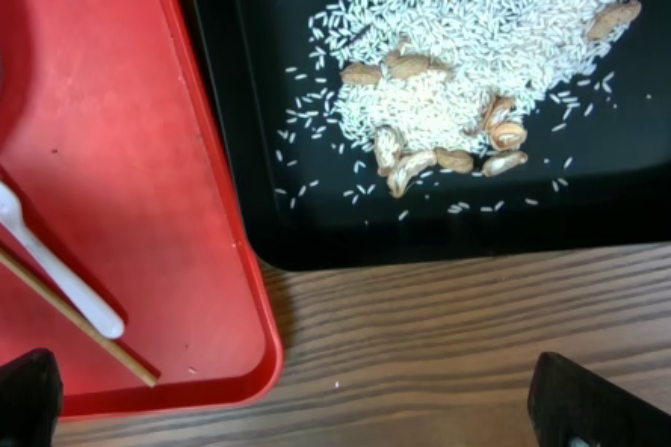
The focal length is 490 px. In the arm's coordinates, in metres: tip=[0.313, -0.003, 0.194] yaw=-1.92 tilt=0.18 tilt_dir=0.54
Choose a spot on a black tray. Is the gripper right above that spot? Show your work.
Black tray: pixel (656, 191)
Going straight down, the gripper lands at: (344, 149)
Gap right in the image ≈ 0.169 m
Gap up in the image ≈ -0.015 m
Image right, in the arm's axes = (cos(yaw), sin(yaw)) = (cos(-1.92), sin(-1.92)) = (-0.342, -0.940)
Image up, in the arm's axes = (-sin(yaw), cos(yaw)) = (0.940, -0.342)
Move = gap right * image right + gap up * image up = 0.169 * (-0.342, -0.940) + (-0.015) * (0.940, -0.342) = (-0.072, -0.154) m
Goal = tip + move = (0.313, -0.003) + (-0.072, -0.154) = (0.241, -0.157) m
Length of the move = sqrt((-0.072)^2 + (-0.154)^2) = 0.170 m
Lined up (within 0.02 m)? 0.170 >= 0.02, so no
